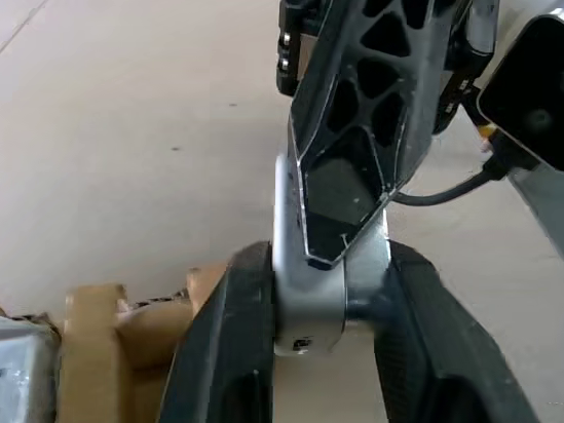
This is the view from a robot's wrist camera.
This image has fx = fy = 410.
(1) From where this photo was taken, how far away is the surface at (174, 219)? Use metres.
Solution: roughly 0.220 metres
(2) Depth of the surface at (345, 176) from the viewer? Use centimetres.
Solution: roughly 7.6 centimetres
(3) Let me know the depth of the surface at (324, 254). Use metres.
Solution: roughly 0.074 metres
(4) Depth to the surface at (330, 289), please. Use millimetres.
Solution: roughly 75 millimetres
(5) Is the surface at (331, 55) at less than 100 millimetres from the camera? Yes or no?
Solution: yes
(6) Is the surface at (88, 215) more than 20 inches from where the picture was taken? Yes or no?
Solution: no
